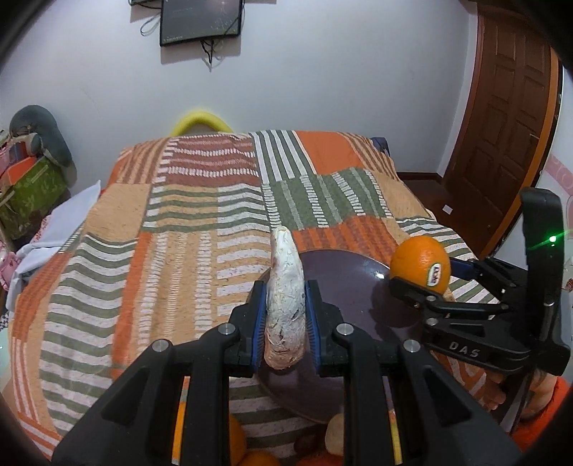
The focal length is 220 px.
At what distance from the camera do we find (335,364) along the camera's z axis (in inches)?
2.56

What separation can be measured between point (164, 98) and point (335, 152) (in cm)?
100.9

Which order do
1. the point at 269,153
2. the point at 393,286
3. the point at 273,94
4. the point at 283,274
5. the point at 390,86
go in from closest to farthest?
the point at 283,274 → the point at 393,286 → the point at 269,153 → the point at 273,94 → the point at 390,86

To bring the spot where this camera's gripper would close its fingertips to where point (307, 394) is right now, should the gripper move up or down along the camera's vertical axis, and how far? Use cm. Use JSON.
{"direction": "down", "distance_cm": 9.8}

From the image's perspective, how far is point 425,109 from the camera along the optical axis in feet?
4.25

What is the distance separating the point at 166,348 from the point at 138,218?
29.7 centimetres

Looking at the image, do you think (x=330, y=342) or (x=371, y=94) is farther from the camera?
(x=371, y=94)

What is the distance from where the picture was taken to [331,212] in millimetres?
345

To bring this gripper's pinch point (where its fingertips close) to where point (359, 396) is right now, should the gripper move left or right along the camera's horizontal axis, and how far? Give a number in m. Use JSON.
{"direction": "right", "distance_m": 0.020}

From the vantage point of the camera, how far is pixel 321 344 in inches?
2.90

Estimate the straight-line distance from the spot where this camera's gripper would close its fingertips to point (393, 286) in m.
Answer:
0.10

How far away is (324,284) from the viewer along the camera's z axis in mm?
237

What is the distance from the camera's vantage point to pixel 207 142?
438 millimetres

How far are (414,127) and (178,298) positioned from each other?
73.69 inches

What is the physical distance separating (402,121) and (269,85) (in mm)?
1022

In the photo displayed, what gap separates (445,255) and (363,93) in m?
1.37

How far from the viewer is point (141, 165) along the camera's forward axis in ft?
1.13

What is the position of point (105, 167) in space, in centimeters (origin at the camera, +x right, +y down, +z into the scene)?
(-111.2, -38.7, 96.4)

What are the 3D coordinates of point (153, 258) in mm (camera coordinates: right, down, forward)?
(-169, 35, 240)

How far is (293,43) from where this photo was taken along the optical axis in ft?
2.80

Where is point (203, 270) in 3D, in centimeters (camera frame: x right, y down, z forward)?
(-9.8, 4.6, 24.4)

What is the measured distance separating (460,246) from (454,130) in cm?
194.2

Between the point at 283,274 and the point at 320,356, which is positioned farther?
the point at 283,274

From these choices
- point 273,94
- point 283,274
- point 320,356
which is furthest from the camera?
point 273,94

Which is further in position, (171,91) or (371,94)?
(371,94)

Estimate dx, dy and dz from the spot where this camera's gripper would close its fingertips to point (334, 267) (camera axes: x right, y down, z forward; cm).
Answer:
(5.5, 0.7, 11.9)

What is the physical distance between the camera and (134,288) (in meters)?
0.20
